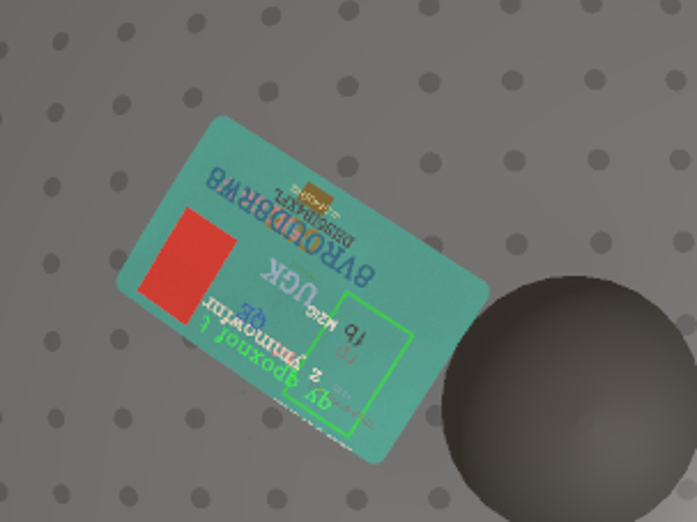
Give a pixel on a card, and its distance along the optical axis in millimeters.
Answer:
[302, 288], 219 millimeters

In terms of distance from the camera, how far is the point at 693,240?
0.203m

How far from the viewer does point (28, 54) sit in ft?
0.782

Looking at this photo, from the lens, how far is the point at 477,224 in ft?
0.698

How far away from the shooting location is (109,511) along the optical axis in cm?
22.5

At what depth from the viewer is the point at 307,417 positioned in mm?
216

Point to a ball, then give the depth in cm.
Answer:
(571, 405), 15.1 cm

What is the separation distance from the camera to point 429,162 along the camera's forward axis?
21.6 centimetres
